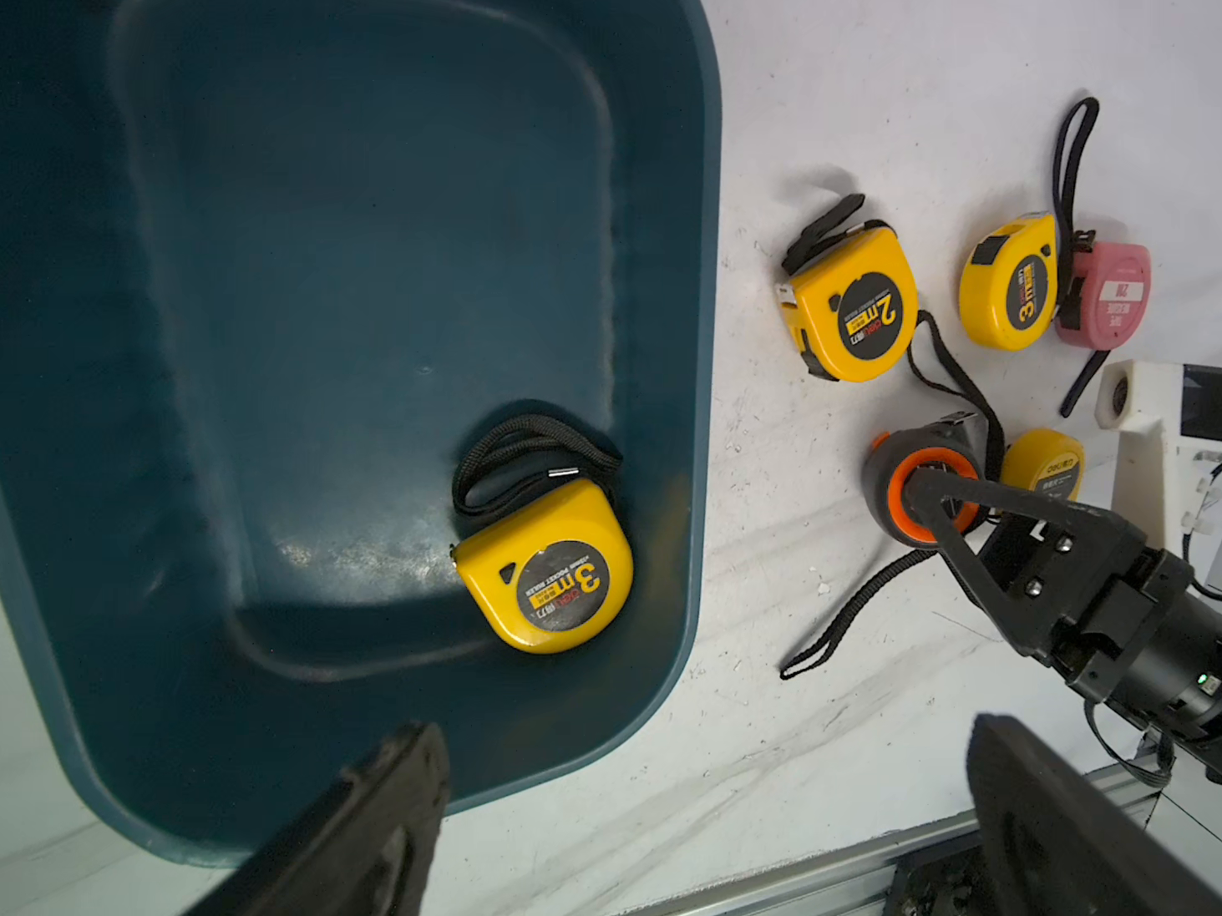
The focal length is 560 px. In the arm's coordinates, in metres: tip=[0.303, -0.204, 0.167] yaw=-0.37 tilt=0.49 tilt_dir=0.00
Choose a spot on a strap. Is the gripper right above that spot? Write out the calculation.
Strap: at (532, 432)
Going straight down, the gripper lands at: (519, 458)
Error right in the picture: about 0.006 m
Error up in the picture: about 0.009 m
Picture right, in the arm's axes = (cos(yaw), sin(yaw)) = (cos(-0.37), sin(-0.37)) = (0.932, -0.362)
Picture up, in the arm's axes = (-sin(yaw), cos(yaw)) = (0.362, 0.932)
Move = error right * picture right + error up * picture up = 0.006 * (0.932, -0.362) + 0.009 * (0.362, 0.932) = (0.009, 0.006) m
New position = tip + move = (0.303, -0.204) + (0.009, 0.006) = (0.312, -0.198) m
Length of the move = sqrt(0.009^2 + 0.006^2) = 0.011 m
Lined up (within 0.02 m)? 0.011 < 0.02, so yes
